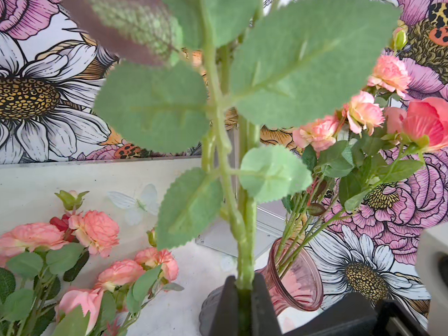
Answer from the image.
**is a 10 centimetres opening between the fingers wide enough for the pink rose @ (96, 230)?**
yes

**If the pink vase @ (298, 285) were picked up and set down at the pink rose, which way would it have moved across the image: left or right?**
left

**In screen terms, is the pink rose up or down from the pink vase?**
up

